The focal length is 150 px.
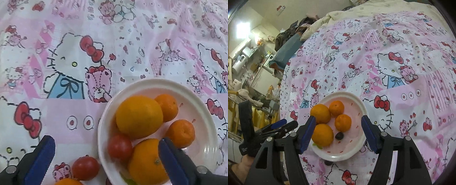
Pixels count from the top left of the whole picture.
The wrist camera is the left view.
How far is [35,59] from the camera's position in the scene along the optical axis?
0.698ft

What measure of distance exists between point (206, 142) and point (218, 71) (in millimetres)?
189

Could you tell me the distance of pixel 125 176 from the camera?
0.178 m

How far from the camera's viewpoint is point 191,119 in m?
0.242

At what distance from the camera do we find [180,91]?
24.7cm

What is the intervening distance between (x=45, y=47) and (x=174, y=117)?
9.30 inches

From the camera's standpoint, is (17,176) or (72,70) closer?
(17,176)

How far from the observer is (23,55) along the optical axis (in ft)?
0.676

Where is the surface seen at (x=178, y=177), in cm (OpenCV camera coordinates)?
(3.8, 4.9, 7.3)

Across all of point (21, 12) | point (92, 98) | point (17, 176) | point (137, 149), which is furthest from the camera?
point (21, 12)

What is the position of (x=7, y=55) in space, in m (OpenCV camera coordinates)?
(-0.166, -0.059, 0.192)

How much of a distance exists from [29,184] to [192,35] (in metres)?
0.435

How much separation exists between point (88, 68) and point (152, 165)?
0.167 meters

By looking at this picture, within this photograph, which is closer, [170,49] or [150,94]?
[150,94]

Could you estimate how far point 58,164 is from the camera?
6.59 inches

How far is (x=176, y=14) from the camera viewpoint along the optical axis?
364 millimetres

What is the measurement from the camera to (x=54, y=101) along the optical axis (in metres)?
0.197
